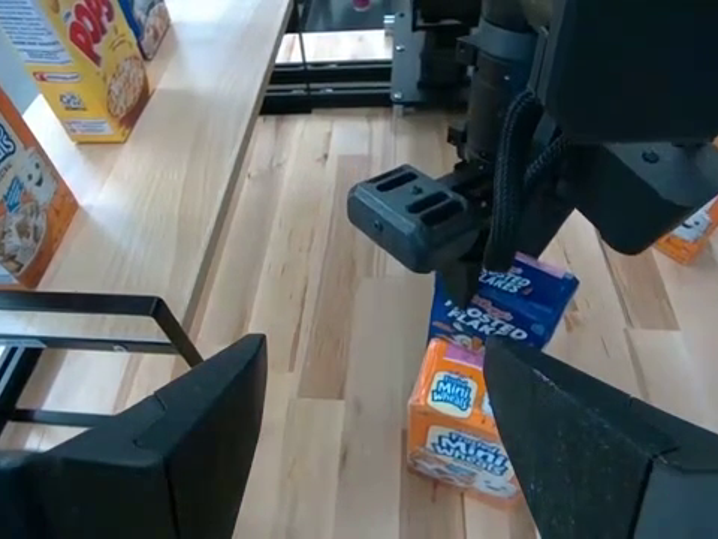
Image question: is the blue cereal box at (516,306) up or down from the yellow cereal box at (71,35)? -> Down
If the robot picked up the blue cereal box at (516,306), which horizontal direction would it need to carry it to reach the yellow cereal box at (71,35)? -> Left
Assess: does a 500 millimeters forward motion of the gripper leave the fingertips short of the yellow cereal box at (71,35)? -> No
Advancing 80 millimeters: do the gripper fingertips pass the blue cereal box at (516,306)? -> No
